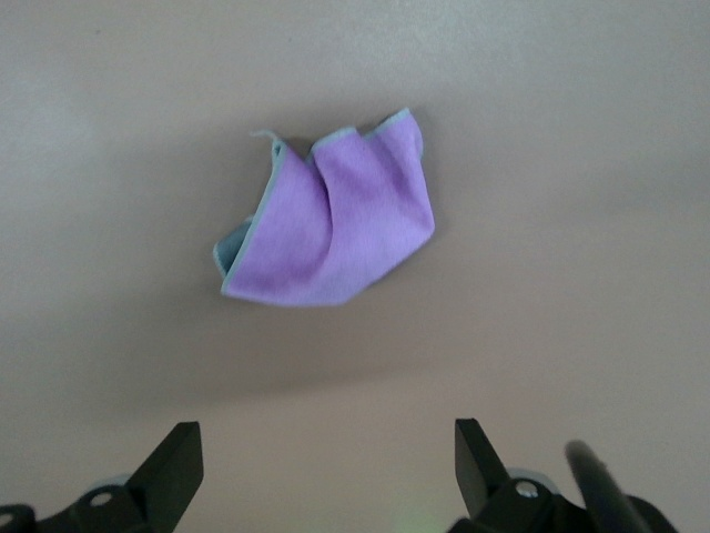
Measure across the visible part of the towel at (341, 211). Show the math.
Physical size ≈ 16.9 cm
Opposite edges: (232, 232), (427, 196)
Size in pixels = √((427 − 232)² + (232 − 196)²) = 198 px
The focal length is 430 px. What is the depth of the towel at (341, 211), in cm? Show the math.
Depth = focal length × physical size / size in pixels = 430 × 16.9 / 198 = 36.7 cm
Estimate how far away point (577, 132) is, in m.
0.34
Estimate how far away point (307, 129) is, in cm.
33.9
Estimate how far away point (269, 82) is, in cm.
32.4
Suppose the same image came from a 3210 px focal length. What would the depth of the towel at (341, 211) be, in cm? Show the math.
Depth = focal length × physical size / size in pixels = 3210 × 16.9 / 198 = 274.0 cm
